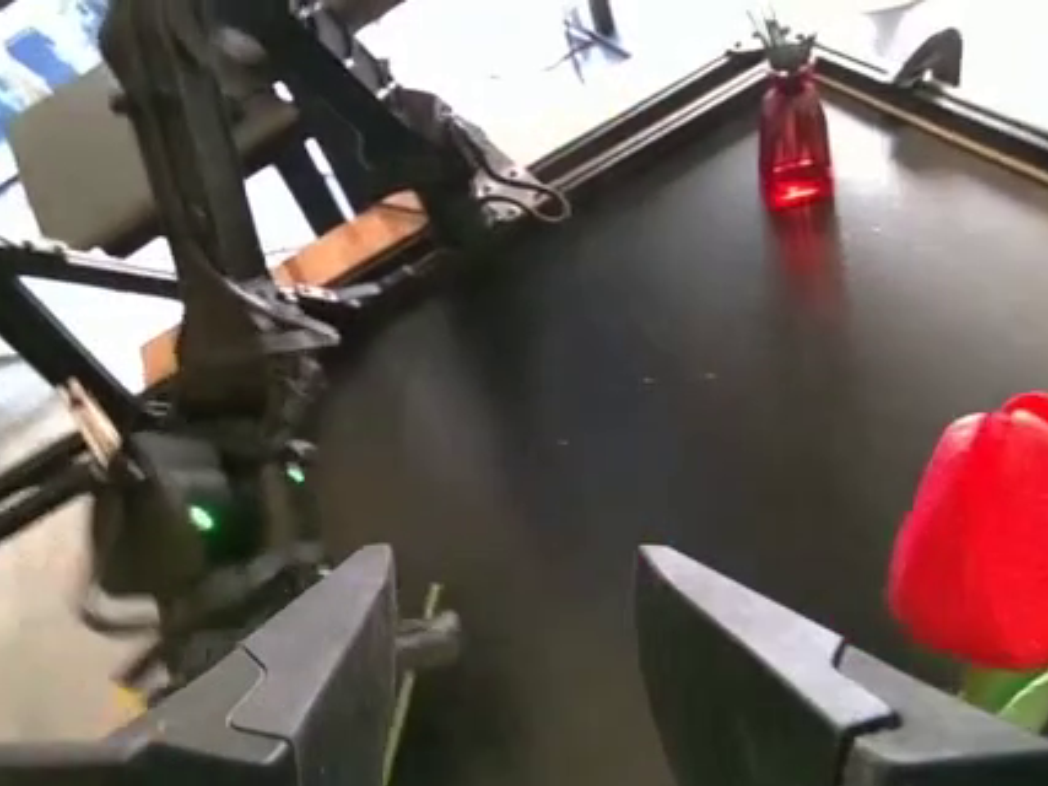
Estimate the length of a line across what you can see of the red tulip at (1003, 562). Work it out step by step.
True span ≈ 4.4 cm
Endpoints: (1003, 408), (1003, 669)
Span in the image = 669 − 408 = 261 px
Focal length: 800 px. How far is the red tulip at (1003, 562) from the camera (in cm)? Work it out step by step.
Depth = focal length × true span ÷ span in the image = 800 × 4.4 ÷ 261 = 13.5 cm
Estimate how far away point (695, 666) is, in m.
0.085
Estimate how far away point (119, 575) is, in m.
0.385
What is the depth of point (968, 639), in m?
0.132
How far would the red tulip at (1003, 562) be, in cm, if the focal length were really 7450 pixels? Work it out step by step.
Depth = focal length × true span ÷ span in the image = 7450 × 4.4 ÷ 261 = 125.6 cm
